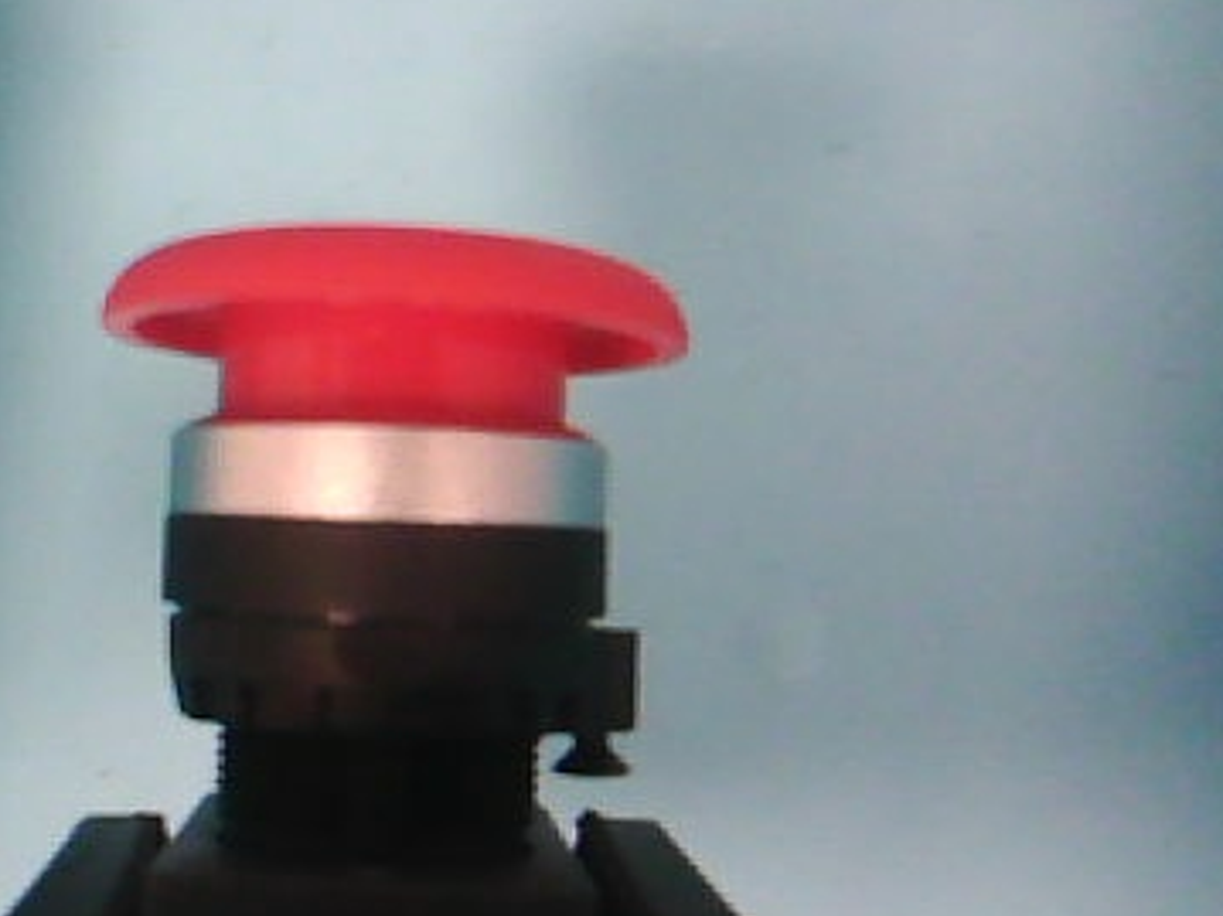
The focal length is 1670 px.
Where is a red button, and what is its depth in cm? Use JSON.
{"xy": [332, 321], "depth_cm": 11.1}
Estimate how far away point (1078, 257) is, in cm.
20.7
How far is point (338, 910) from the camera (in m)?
0.098
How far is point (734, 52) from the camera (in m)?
0.212
